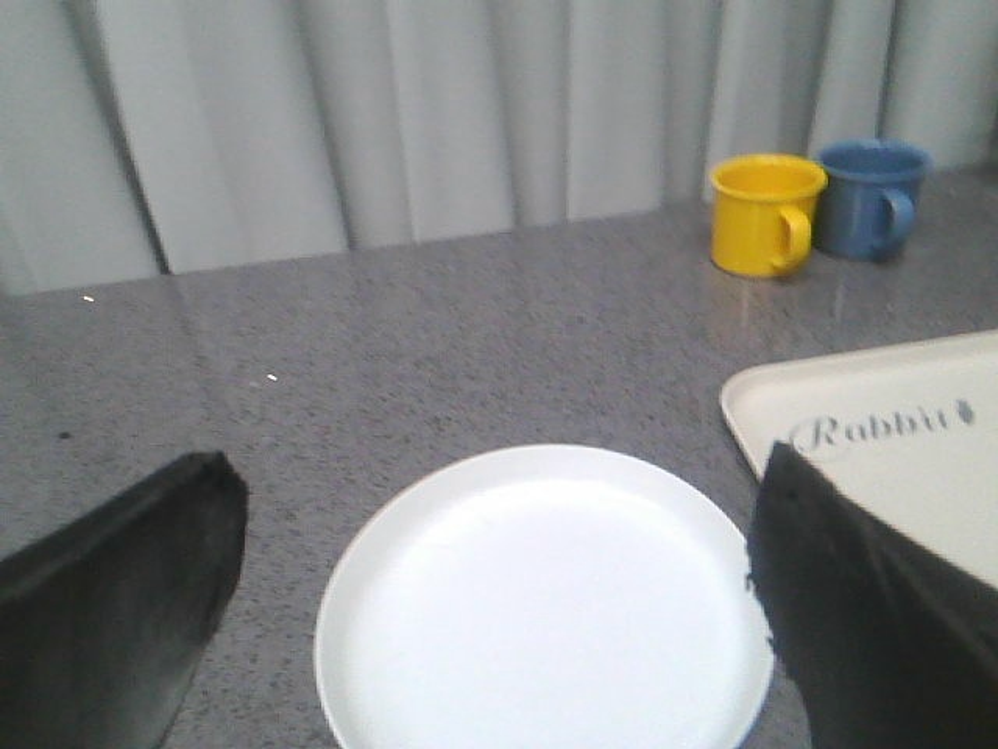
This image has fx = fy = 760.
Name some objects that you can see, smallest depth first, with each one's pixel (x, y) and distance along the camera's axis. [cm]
1. white round plate: [549, 596]; 34.8 cm
2. cream rectangular tray: [909, 433]; 39.8 cm
3. yellow mug: [764, 203]; 52.0 cm
4. blue mug: [866, 211]; 53.9 cm

